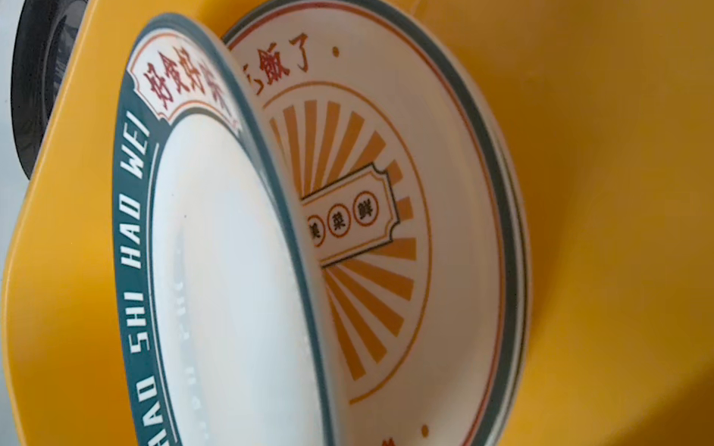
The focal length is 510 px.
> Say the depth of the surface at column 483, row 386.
Somewhere near 13.4 centimeters.
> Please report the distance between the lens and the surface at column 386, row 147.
Its depth is about 16.6 centimeters.
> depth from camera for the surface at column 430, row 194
It's 15.4 centimeters away.
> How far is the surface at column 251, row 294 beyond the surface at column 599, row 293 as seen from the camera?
About 2.3 centimeters further away.
